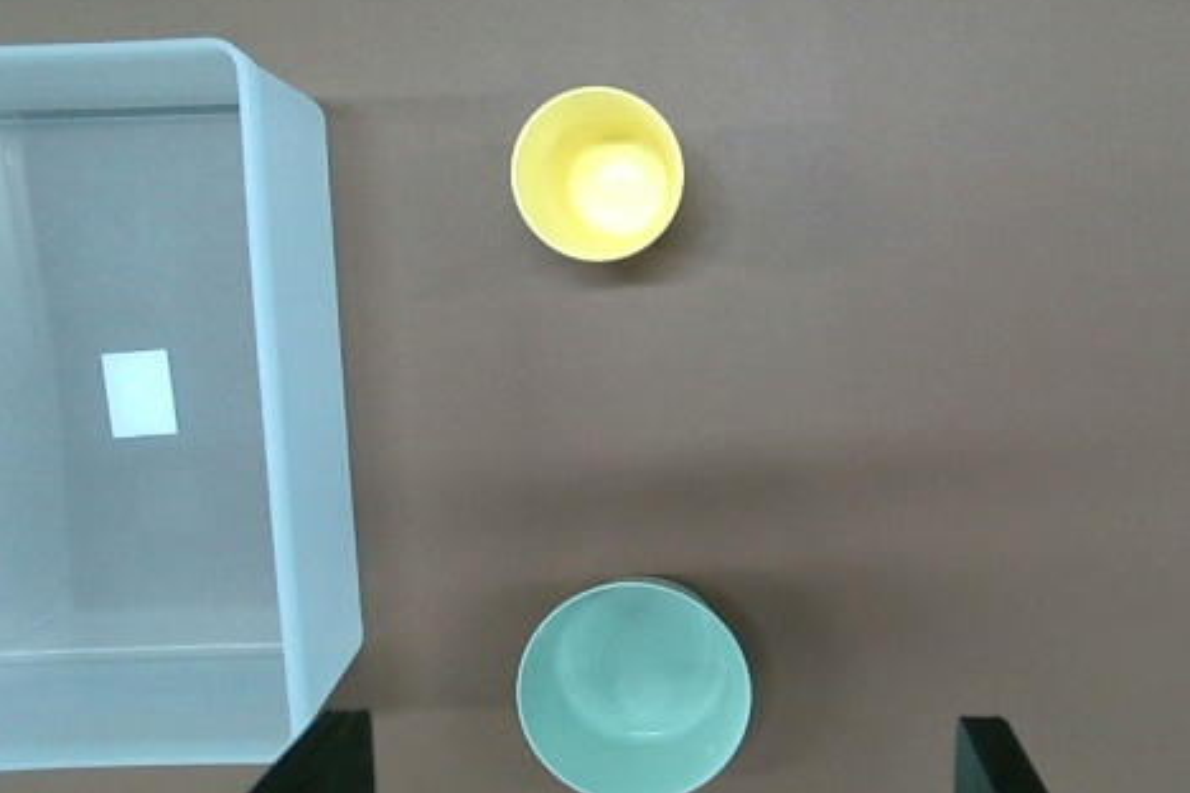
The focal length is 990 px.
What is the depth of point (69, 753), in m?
0.45
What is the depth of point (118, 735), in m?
0.46
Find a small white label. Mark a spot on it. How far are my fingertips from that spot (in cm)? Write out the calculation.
Where the fingertips would meet: pixel (670, 731), depth ≈ 16.4 cm
Small white label: pixel (133, 374), depth ≈ 52.4 cm
Ahead = object depth − fingertip depth = 52.4 − 16.4 = 36.0 cm
Right of the fingertips ≈ -31.1 cm
Down from the fingertips ≈ -5.4 cm
Distance = √(ahead² + right² + down²) = √(36.0² + (-31.1)² + (-5.4)²) = 47.9 cm
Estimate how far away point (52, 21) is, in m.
0.51
